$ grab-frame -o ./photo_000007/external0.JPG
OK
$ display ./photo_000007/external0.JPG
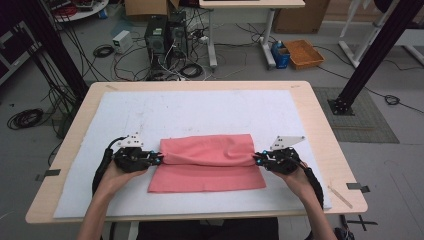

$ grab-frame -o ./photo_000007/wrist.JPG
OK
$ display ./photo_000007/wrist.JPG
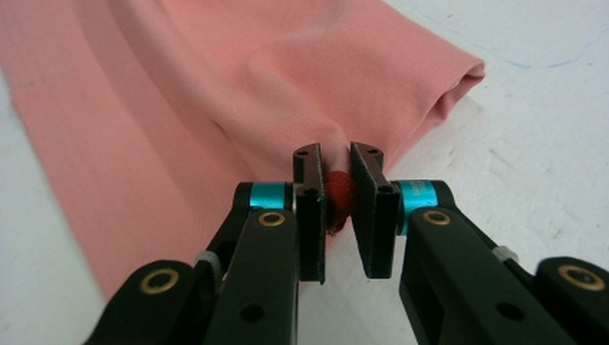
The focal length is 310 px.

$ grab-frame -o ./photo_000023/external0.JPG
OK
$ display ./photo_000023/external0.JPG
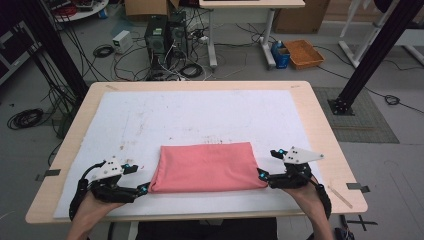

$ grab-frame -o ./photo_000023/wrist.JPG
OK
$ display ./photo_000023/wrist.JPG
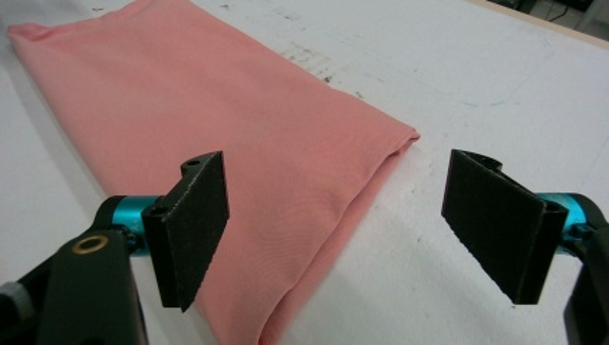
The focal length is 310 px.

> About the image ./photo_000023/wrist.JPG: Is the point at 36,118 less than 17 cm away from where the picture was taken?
no
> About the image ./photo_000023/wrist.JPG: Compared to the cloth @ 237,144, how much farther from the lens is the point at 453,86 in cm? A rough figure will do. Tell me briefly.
Around 6 cm deeper.
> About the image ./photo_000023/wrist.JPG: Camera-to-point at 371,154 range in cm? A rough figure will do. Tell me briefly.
That's 19 cm.
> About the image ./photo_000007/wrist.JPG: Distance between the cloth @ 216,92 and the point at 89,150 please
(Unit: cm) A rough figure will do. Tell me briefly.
Close to 7 cm.
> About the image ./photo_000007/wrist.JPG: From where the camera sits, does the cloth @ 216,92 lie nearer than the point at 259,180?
no
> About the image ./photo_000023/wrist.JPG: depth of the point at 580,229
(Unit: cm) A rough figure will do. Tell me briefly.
The depth is 7 cm.
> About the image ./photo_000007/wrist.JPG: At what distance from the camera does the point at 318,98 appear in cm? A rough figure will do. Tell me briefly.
I'd say 16 cm.
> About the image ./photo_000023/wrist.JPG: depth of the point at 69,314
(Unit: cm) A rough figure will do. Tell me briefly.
The depth is 5 cm.
